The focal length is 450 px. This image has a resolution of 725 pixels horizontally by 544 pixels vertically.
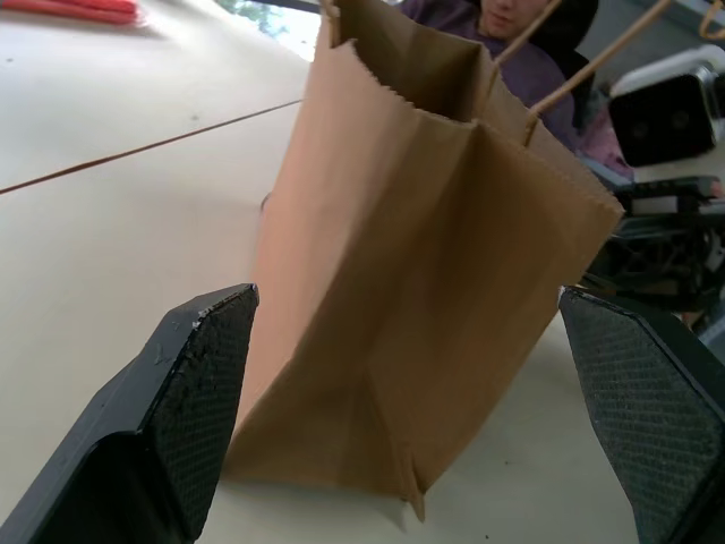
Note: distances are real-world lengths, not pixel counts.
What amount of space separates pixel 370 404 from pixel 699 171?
0.19 metres

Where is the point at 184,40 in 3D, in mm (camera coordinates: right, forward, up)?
(-209, 516, 273)

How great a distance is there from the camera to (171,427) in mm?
61

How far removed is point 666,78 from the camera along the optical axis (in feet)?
0.66

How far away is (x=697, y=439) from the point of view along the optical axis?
60mm

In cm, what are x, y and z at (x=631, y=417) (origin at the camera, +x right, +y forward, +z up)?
(4.5, 7.4, -2.5)

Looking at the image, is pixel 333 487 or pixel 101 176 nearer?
pixel 333 487

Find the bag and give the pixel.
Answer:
(429, 260)

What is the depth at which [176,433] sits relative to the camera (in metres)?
0.06

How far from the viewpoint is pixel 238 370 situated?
0.290 ft

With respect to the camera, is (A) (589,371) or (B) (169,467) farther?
(A) (589,371)

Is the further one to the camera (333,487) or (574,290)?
(333,487)

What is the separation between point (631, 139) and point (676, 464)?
0.692 feet

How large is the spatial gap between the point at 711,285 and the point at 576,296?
0.15 meters

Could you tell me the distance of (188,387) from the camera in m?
0.07

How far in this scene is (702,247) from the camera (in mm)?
190

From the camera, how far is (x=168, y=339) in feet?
0.23

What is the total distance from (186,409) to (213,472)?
0.052 feet
